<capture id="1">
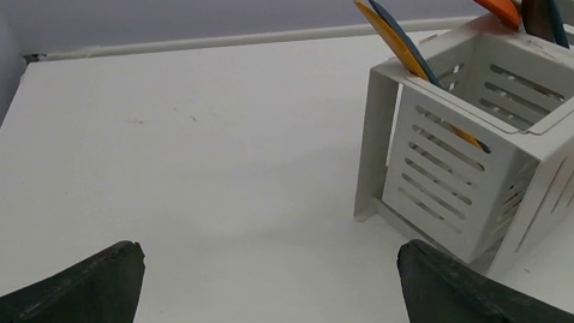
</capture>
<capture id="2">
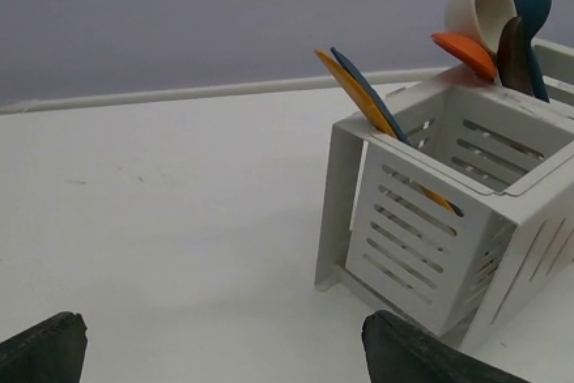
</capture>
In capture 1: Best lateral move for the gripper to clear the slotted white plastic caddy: left.
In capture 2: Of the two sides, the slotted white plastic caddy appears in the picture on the right.
